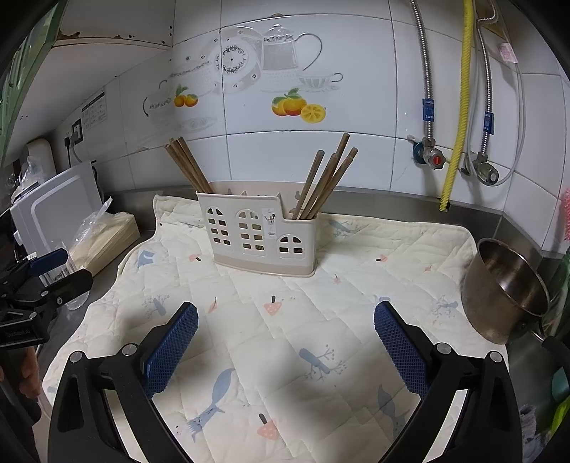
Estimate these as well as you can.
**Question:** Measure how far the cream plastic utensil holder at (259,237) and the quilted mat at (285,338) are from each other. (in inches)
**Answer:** 6.2 inches

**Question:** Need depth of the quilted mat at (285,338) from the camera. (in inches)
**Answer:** 10.3 inches

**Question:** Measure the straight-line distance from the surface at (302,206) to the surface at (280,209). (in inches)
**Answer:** 1.2 inches

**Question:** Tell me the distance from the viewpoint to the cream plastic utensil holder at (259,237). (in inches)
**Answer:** 13.3 inches

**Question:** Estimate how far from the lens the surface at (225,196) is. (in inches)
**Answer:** 12.2 inches

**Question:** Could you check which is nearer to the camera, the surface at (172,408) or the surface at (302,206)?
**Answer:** the surface at (172,408)

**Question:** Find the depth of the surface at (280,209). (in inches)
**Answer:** 11.8 inches

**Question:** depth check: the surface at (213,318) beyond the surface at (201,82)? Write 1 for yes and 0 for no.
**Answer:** 0

